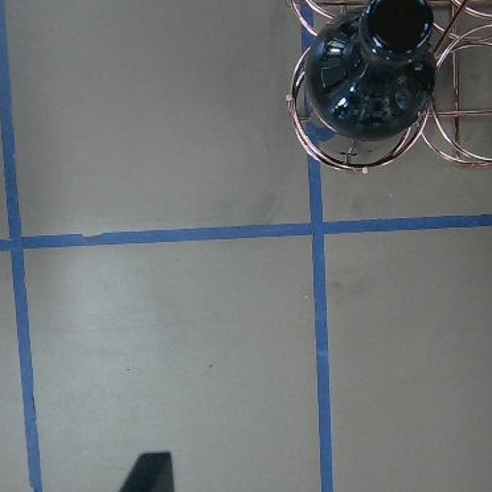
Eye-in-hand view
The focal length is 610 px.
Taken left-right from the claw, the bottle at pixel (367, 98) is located 0.017 m to the right.
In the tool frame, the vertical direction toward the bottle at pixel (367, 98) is up.
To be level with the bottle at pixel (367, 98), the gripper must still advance 0.165 m.
